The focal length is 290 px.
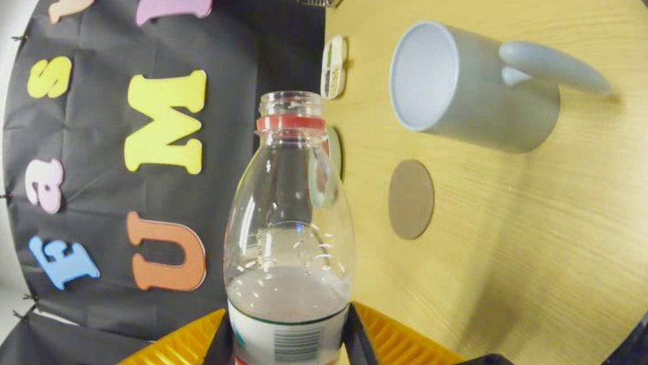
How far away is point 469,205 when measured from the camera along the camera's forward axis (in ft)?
0.799

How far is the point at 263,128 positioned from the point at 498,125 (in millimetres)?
128

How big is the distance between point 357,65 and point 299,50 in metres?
0.398

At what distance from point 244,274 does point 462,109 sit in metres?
0.135

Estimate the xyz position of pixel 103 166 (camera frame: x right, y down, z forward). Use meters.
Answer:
(-0.743, -0.074, 0.795)

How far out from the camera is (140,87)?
775 mm

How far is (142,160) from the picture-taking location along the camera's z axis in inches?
31.85

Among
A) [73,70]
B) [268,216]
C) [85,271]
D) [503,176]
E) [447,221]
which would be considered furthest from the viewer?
[85,271]

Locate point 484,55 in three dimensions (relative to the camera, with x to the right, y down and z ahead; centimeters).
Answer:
(8.5, -7.5, 12.1)

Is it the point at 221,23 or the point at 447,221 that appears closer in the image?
the point at 447,221

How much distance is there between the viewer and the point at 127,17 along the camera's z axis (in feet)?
2.359

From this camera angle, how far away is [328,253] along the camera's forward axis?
108mm

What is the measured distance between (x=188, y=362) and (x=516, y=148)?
0.715ft

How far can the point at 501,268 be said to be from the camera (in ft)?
0.621

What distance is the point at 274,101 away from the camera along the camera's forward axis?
11.3 centimetres

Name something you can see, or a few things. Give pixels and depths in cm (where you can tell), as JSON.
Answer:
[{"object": "black cloth wall", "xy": [240, 49], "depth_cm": 79.9}, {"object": "pale grey mug", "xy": [464, 90], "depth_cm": 12.7}, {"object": "clear plastic bottle", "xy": [288, 256]}, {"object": "wooden table", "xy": [563, 238]}, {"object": "round brown coaster", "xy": [410, 199], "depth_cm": 34.3}]

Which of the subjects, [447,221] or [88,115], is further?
[88,115]

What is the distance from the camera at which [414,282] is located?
310mm
